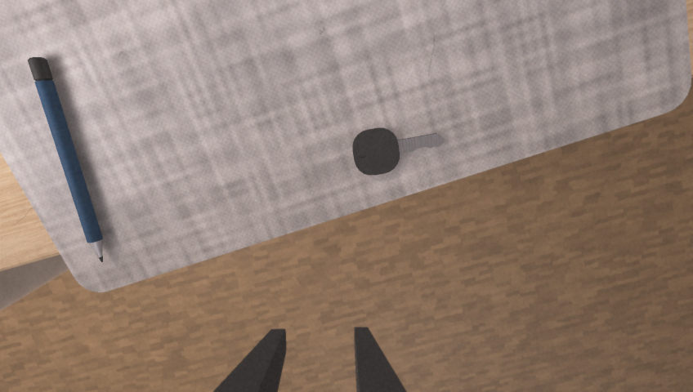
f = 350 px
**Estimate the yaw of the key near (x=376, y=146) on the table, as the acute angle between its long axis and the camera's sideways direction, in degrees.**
10°

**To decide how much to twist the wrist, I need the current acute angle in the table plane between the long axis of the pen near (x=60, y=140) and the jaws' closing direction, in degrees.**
84°

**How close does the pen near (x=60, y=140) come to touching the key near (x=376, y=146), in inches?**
5.8 inches

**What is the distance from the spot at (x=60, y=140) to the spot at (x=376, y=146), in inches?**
6.5 inches

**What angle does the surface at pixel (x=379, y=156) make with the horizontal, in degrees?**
0°

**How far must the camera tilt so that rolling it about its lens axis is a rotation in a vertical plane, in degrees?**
75°

